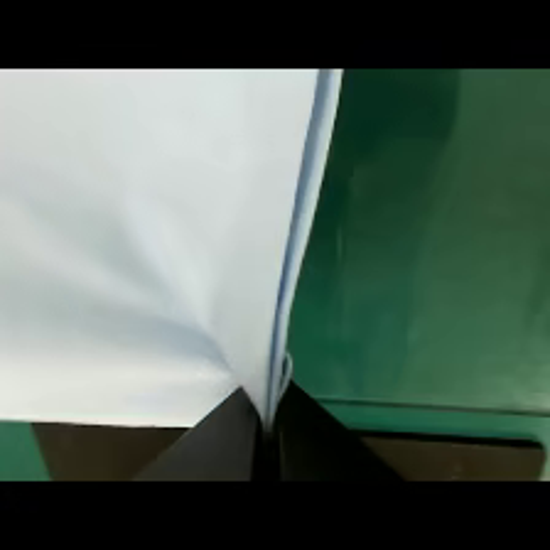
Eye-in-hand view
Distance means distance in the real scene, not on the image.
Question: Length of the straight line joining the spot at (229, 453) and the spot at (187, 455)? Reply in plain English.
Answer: I'd say 0.3 inches.

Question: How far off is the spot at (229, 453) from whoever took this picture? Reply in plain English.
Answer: 4.5 inches or so.

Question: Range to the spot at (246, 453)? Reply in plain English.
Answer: I'd say 4.6 inches.

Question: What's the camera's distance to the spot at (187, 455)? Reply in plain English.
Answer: I'd estimate 4.4 inches.

